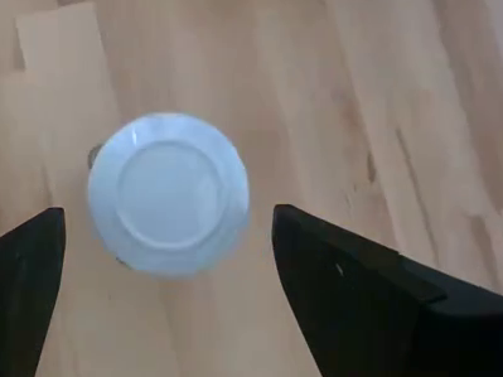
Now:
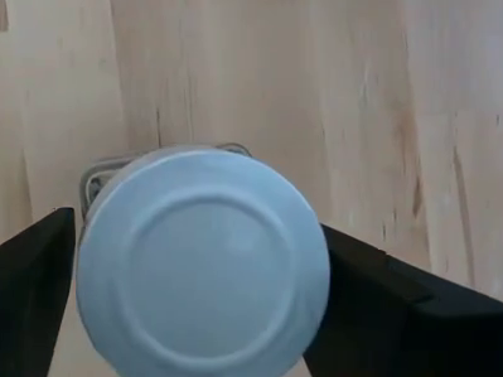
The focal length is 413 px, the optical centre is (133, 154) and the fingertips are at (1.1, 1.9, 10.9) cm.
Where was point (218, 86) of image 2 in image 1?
[194, 97]
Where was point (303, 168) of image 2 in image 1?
[271, 156]
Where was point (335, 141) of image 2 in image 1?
[295, 131]
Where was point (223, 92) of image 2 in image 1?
[198, 101]
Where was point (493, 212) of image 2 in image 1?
[438, 174]
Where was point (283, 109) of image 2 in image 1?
[248, 109]
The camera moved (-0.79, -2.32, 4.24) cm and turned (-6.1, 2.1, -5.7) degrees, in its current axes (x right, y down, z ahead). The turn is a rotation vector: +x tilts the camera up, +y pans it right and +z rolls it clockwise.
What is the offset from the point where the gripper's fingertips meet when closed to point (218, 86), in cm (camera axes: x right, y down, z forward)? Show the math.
Same point in image 1: (194, 97)
Lens distortion: small
Corrected for the turn = (194, 97) rotated by (6.1, -2.1, 5.7) degrees = (187, 58)
Parallax in x = 187 - 218 = -31 px
Pixels from centre = 187 - 133 = 54 px
Depth = (focal length · move right - pixels from centre · move ahead) / parallax = (413 · (-0.79) - 54 · 4.24) / (-31) = (-326.27 - 228.96) / (-31) = -555.23 / (-31) = 17.9 cm
Right of the camera = (x - centre x) · depth / focal length = (218 - 133) · 17.9 / 413 = 3.7 cm
Down from the camera = (y - centre y) · depth / focal length = (86 - 154) · 17.9 / 413 = -2.9 cm
From the fingertips = (right, down, depth) - fingertips = (3.7, -2.9, 17.9) - (1.1, 1.9, 10.9) = (2.6, -4.8, 7.0) cm
Would the fingertips close on that exact spot? no
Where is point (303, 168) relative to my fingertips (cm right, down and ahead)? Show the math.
Same point in image 1: (271, 156)
Lens distortion: small
Corrected for the turn = (271, 156) rotated by (6.1, -2.1, 5.7) degrees = (256, 125)
Parallax in x = 256 - 303 = -47 px
Pixels from centre = 256 - 133 = 123 px
Depth = (focal length · move right - pixels from centre · move ahead) / parallax = (413 · (-0.79) - 123 · 4.24) / (-47) = (-326.27 - 521.52) / (-47) = -847.79 / (-47) = 18.0 cm
Right of the camera = (x - centre x) · depth / focal length = (303 - 133) · 18.0 / 413 = 7.4 cm
Down from the camera = (y - centre y) · depth / focal length = (168 - 154) · 18.0 / 413 = 0.6 cm
From the fingertips = (right, down, depth) - fingertips = (7.4, 0.6, 18.0) - (1.1, 1.9, 10.9) = (6.3, -1.3, 7.1) cm
Would the fingertips close on that exact spot? no
